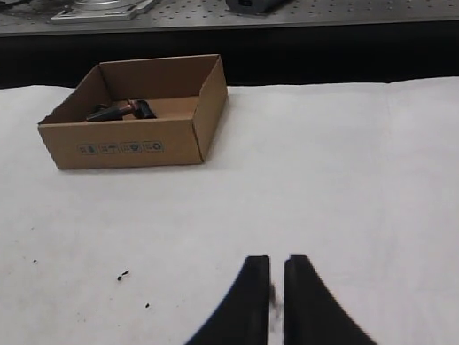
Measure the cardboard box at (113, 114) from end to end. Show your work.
Real size ≈ 17.1 cm
Opposite edges: (44, 119), (221, 108)
Size in the image = √((221 - 44)² + (119 - 108)²) = 177 px
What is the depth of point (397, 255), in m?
0.31
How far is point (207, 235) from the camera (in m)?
0.34
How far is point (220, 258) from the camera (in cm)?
31.9
